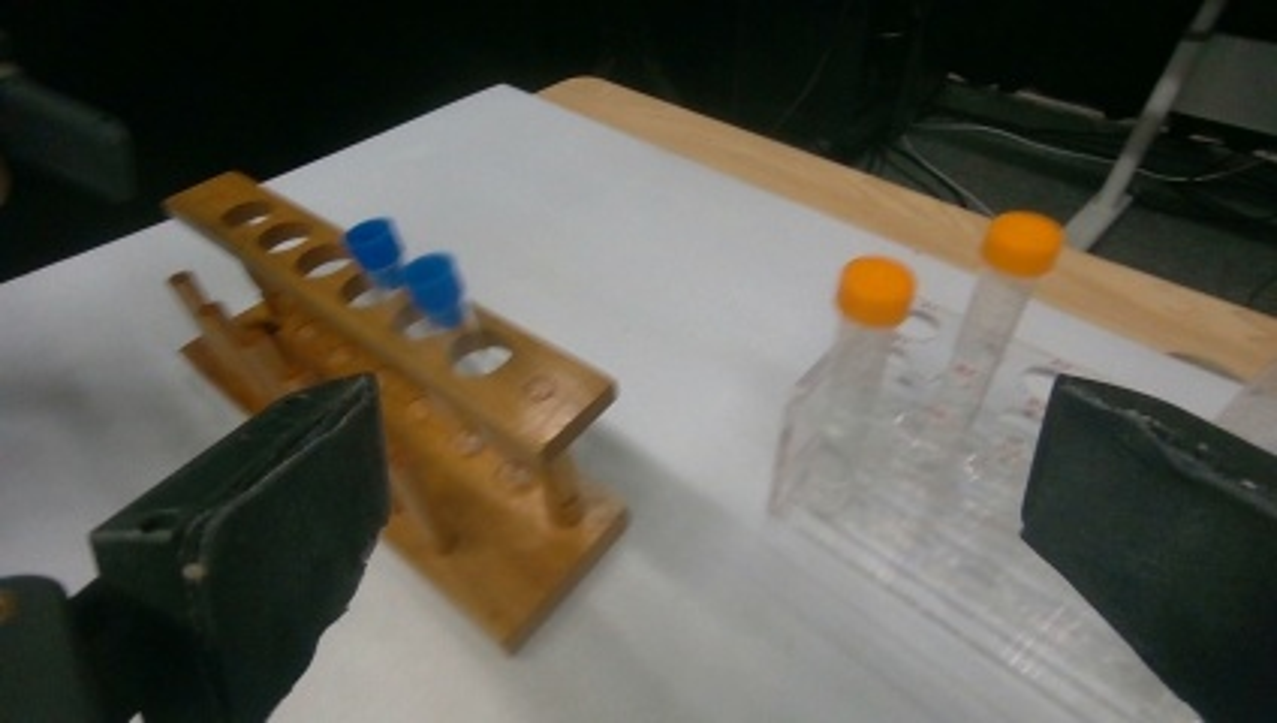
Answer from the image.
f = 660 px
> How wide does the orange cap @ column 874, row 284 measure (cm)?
~1.9 centimetres
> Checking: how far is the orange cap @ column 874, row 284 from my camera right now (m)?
~0.182 metres
